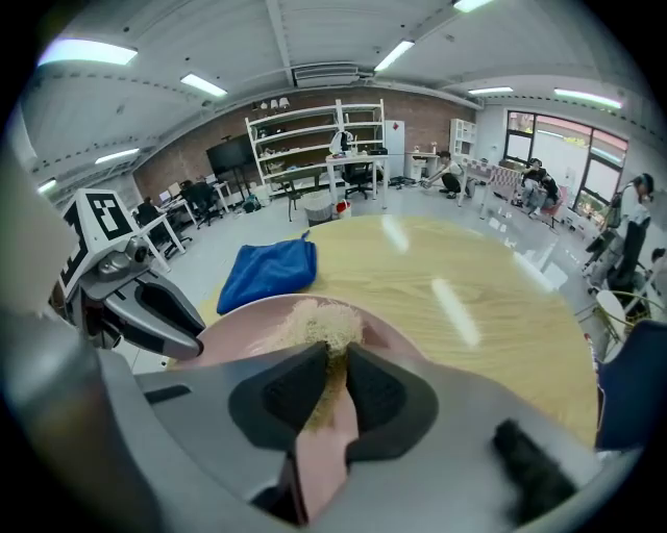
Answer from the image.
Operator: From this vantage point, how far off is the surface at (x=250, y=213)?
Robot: ~3.095 meters
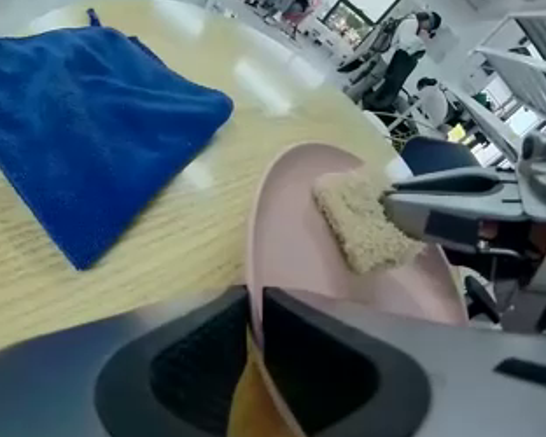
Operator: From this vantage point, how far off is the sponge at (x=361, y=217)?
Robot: ~0.184 meters
